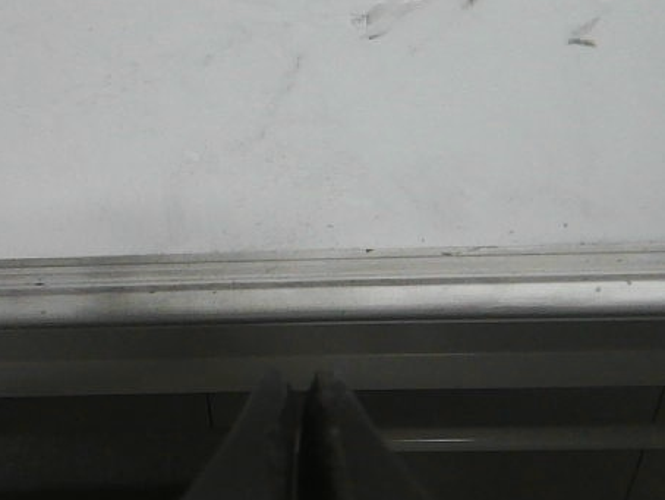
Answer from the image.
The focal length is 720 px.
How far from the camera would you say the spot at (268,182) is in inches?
8.1 in
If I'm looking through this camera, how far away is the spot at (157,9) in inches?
8.3 in
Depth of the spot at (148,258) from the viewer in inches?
8.1 in
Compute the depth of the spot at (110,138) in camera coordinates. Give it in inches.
8.2 in
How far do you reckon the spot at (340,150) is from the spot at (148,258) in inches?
2.5 in
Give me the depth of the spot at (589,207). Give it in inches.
8.1 in
